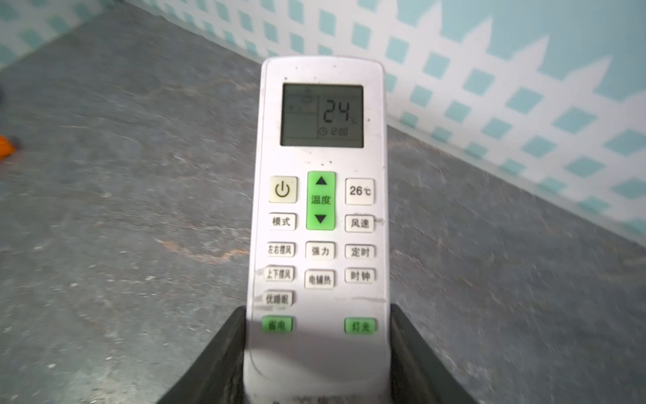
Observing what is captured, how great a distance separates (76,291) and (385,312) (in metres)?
0.370

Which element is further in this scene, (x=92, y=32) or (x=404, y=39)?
(x=92, y=32)

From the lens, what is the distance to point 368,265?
0.285ft

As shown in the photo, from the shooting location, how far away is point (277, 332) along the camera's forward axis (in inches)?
3.23

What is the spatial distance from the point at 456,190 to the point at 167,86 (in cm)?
52.5

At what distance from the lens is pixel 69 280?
275mm

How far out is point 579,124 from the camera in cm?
28.5

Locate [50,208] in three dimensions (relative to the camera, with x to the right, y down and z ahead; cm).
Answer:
(-37.0, 2.1, 31.4)

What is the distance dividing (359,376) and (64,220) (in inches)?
16.72

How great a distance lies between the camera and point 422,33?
30.4 cm

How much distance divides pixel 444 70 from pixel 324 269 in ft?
1.157

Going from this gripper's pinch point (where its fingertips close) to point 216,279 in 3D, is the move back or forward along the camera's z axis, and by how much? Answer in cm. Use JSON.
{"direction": "forward", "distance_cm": 18.5}

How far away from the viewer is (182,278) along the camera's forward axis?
0.916 feet

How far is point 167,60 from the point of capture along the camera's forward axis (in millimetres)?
449

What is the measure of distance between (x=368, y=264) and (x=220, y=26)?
58.9 centimetres

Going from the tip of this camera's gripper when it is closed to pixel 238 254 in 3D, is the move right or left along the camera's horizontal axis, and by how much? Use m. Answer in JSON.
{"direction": "left", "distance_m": 0.101}

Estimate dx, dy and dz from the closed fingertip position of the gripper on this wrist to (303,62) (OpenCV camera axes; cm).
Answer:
(-0.5, -10.3, 0.3)

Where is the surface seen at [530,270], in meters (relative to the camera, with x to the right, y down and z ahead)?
(0.275, 0.094, 0.293)

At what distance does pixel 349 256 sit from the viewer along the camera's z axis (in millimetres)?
87

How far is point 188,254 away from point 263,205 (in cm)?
25.9

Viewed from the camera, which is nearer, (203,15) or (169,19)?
(203,15)

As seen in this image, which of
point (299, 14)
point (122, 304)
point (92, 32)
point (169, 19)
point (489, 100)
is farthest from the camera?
point (169, 19)

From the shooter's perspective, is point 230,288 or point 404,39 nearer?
point 230,288

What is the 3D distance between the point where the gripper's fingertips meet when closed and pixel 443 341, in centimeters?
24.3

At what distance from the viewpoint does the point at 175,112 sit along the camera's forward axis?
0.393 metres

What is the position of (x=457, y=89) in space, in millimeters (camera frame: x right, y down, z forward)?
(205, -142, 331)

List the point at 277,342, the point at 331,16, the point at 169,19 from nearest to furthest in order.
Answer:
the point at 277,342, the point at 331,16, the point at 169,19
